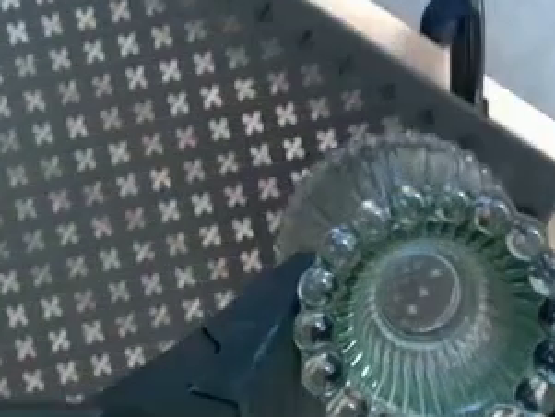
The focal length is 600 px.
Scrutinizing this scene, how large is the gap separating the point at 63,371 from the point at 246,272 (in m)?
0.069

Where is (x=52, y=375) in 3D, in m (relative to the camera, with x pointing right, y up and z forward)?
(-0.074, -0.055, 0.218)

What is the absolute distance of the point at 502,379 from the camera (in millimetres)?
85

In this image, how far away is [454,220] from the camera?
0.086 meters

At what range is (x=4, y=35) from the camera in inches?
8.20

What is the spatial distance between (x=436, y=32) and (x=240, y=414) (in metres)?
0.299

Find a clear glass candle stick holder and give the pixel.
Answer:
[437, 297]

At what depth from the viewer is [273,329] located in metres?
0.075

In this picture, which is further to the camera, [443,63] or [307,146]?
[443,63]

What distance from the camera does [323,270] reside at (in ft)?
0.285

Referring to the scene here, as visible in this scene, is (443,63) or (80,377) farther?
(443,63)

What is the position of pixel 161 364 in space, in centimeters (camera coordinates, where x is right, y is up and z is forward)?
(-1.2, -1.7, 6.9)

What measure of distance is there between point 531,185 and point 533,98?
3.138ft

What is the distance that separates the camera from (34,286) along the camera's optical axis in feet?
0.707

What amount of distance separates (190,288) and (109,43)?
0.283 ft

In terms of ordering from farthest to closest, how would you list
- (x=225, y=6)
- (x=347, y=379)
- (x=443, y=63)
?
(x=443, y=63) → (x=225, y=6) → (x=347, y=379)

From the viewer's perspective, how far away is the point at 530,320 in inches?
3.32

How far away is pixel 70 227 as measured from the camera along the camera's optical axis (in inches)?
8.38
